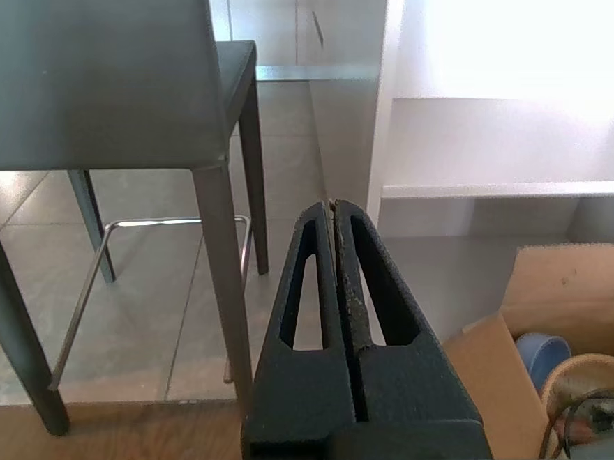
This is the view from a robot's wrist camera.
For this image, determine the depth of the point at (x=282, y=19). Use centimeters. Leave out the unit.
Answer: 217.6
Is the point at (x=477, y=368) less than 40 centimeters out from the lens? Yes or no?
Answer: no
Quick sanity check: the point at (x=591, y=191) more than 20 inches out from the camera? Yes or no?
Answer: yes
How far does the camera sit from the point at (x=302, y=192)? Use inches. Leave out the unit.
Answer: 57.9
